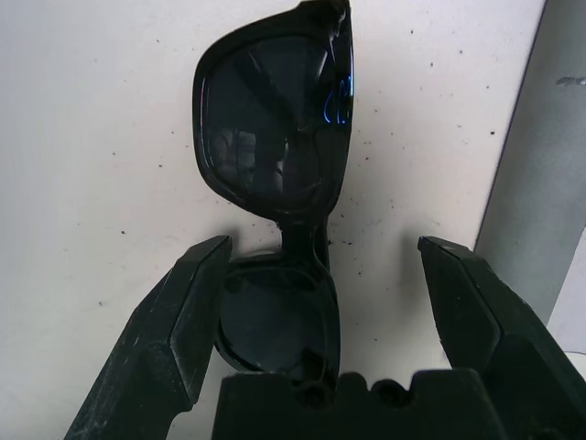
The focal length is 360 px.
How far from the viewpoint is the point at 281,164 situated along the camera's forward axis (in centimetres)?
13.0

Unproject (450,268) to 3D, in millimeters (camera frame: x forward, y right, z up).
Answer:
(103, 45, -15)

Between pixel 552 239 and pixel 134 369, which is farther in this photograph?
pixel 552 239

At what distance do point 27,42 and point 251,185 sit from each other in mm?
83

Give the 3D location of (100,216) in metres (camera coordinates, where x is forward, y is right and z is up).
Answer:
(0.137, -0.072, 0.000)

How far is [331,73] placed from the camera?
4.80 inches

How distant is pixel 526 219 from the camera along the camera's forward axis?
5.25 inches

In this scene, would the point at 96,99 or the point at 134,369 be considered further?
the point at 96,99

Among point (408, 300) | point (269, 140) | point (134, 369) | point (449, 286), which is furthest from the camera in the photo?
point (408, 300)

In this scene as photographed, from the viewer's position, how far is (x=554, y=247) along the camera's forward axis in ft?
0.434

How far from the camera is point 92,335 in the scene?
0.154 meters

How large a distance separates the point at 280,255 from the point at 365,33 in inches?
3.29

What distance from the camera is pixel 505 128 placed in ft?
0.468

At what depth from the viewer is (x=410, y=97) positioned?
13.5 cm

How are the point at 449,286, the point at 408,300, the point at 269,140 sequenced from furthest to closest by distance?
1. the point at 408,300
2. the point at 269,140
3. the point at 449,286

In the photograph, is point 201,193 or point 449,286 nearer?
point 449,286

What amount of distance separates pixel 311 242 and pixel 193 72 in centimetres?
7.2

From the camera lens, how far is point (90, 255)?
142 millimetres

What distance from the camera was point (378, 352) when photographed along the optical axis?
0.174 metres

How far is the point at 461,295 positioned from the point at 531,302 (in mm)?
67

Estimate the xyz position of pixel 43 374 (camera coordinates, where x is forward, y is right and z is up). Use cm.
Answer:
(15.8, -10.8, -6.9)

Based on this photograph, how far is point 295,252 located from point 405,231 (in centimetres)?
5.0

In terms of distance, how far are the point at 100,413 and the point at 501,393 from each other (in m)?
0.080
